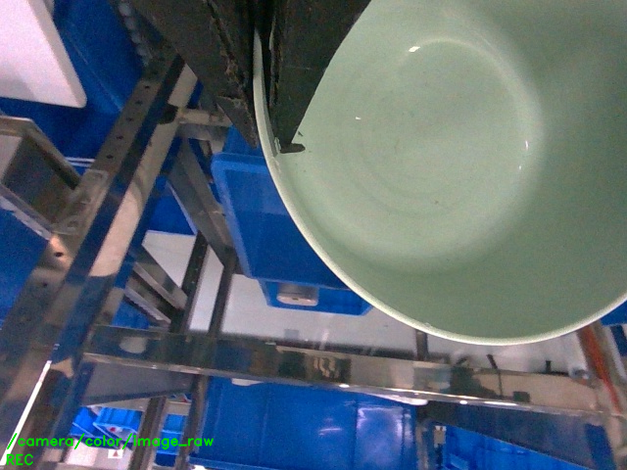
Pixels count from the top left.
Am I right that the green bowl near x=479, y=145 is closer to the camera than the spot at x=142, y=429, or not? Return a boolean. true
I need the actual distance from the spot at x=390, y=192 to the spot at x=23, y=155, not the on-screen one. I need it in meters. 0.562
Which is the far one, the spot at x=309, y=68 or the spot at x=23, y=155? spot at x=23, y=155
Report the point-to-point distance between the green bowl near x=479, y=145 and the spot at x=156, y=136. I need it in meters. 0.638
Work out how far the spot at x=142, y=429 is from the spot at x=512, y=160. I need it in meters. 1.116
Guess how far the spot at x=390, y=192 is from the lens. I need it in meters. 0.127
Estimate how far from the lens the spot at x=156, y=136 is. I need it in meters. 0.673
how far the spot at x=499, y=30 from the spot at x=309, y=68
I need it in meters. 0.096
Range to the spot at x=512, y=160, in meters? 0.134
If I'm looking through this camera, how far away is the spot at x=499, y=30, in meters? 0.130
